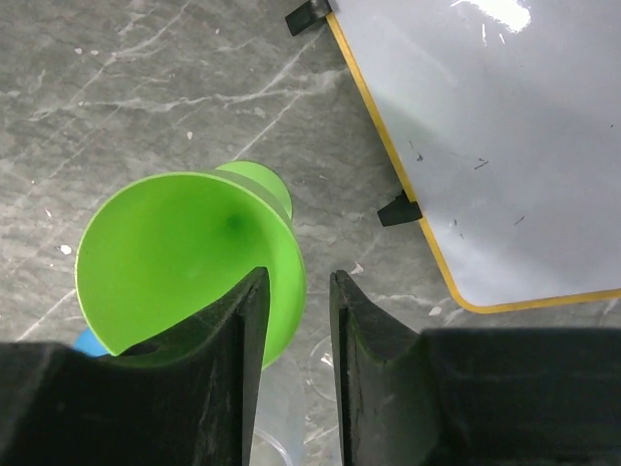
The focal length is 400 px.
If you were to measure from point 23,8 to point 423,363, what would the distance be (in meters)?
0.346

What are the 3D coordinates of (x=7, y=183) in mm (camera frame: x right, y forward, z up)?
(-223, 289, 37)

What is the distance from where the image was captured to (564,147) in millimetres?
225

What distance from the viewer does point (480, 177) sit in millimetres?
254

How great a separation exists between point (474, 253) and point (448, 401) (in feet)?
0.871

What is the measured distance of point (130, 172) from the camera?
29.2 cm

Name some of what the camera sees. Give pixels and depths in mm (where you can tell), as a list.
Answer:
- yellow-framed whiteboard (488,141): 242 mm
- green wine glass (177,251)

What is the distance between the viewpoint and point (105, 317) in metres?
0.150

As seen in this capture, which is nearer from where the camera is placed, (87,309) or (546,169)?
(87,309)

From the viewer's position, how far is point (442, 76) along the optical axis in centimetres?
23.7

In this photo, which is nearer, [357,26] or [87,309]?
[87,309]

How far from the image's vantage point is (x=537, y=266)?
0.868ft

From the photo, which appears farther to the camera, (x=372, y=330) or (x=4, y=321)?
(x=4, y=321)

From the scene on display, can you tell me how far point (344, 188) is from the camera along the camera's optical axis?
11.94 inches

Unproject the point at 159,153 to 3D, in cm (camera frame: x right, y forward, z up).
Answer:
(-11.2, 29.0, 5.9)

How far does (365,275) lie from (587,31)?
209mm

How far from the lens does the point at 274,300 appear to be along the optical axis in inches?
6.99

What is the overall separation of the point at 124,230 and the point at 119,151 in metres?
0.162
